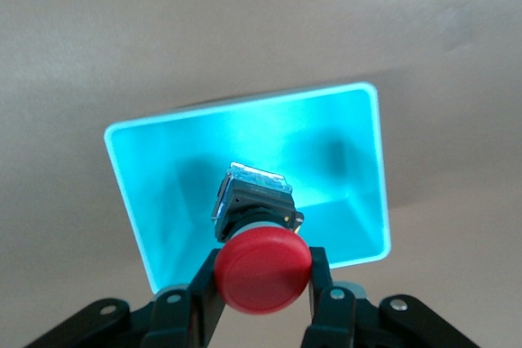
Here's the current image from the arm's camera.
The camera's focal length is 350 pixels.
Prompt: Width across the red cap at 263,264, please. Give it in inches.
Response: 1.4 in

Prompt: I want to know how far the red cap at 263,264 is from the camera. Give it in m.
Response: 0.129 m

